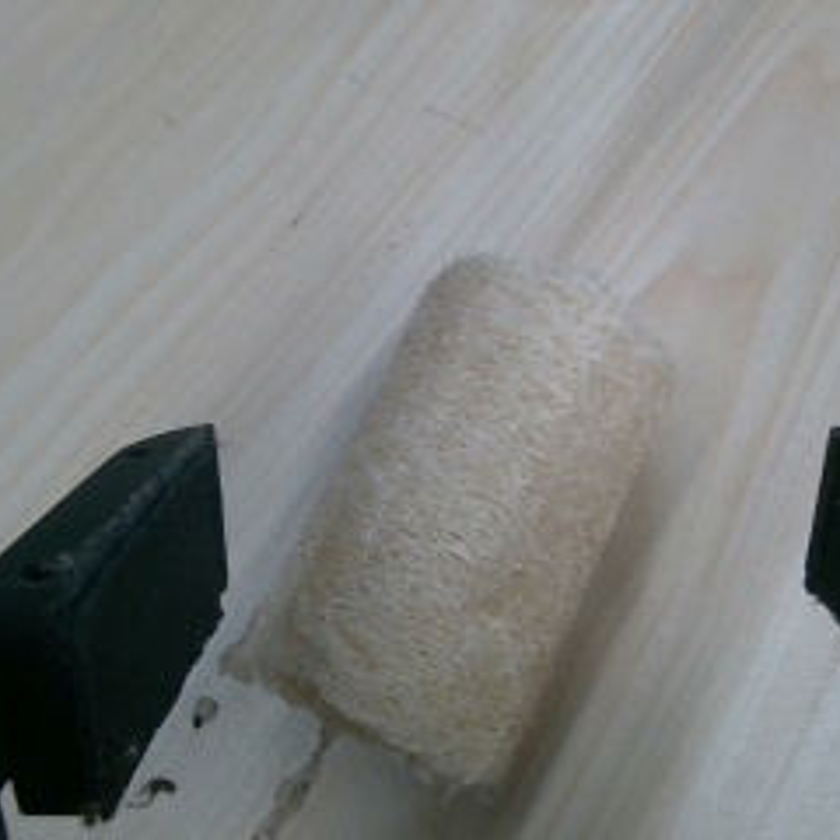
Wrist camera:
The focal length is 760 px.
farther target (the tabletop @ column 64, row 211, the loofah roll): The tabletop.
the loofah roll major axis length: 8 cm.
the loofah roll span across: 4 cm.
